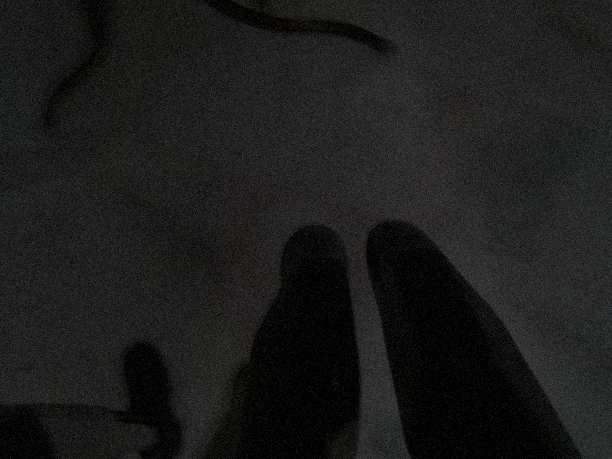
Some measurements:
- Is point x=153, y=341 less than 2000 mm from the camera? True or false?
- True.
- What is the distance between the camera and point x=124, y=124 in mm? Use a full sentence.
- The distance from the camera to point x=124, y=124 is 806 mm.
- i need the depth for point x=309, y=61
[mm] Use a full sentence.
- The distance between the lens and point x=309, y=61 is 736 mm.
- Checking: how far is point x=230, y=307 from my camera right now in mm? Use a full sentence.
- Point x=230, y=307 appears at a camera distance of 639 mm.
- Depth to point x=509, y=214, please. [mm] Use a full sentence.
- From where the picture was taken, point x=509, y=214 is about 638 mm away.
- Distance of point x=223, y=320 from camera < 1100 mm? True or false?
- True.
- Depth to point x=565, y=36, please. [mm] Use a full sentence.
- In this image, the depth of point x=565, y=36 is roughly 753 mm.
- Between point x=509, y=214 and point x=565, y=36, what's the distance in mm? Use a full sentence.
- A straight line from point x=509, y=214 to point x=565, y=36 would be 405 mm long.
